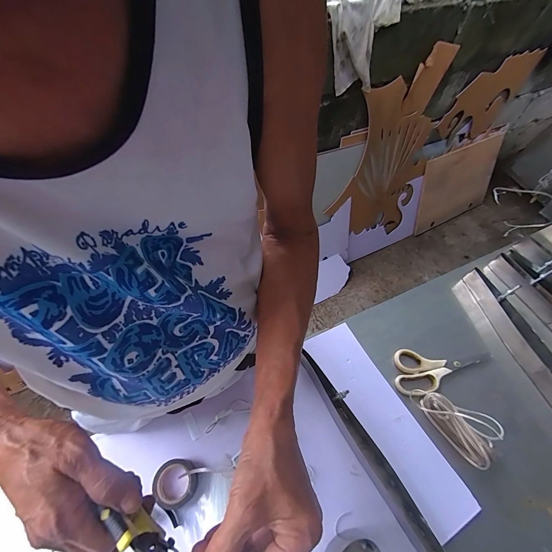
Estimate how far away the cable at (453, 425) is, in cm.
43.4
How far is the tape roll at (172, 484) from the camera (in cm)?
39.0
